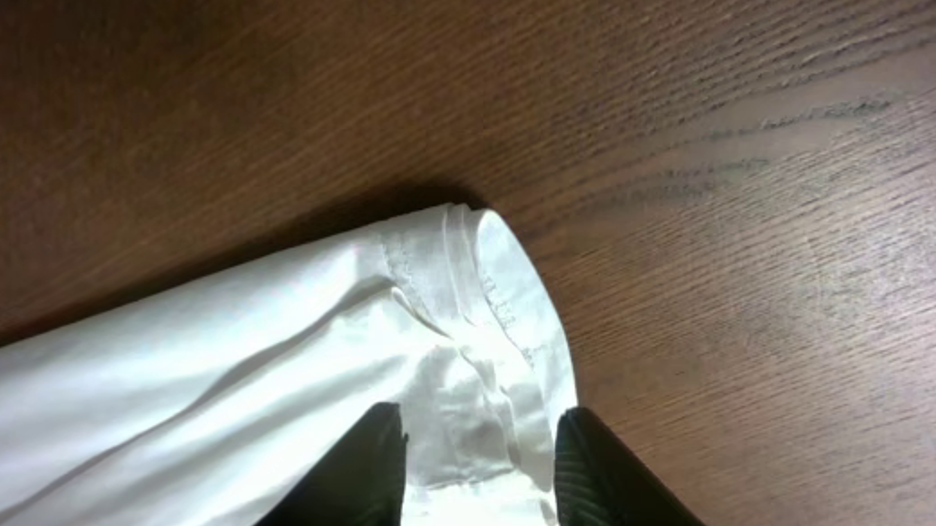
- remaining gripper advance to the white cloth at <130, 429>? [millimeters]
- 94 millimeters along the approach axis.
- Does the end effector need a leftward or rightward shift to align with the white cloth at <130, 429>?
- The white cloth at <130, 429>? left.
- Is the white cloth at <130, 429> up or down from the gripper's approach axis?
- It's down.
